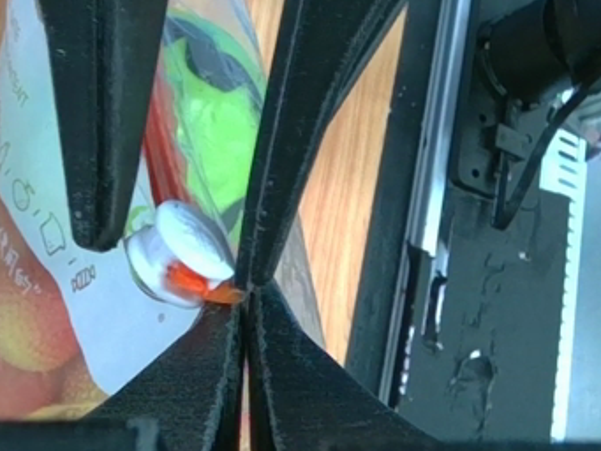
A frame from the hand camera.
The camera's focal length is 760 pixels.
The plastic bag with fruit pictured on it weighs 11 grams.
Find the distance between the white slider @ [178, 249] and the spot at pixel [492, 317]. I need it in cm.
40.9
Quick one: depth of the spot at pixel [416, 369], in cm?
46.7
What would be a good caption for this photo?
Black gripper fingers reach around a small white and orange piece on a colourful plastic bag.
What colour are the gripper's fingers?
Black
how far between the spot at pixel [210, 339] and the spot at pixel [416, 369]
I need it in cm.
37.3
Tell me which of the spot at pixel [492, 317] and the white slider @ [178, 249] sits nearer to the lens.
white slider @ [178, 249]
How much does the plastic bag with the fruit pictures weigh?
11 grams
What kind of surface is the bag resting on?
A wood-grain surface
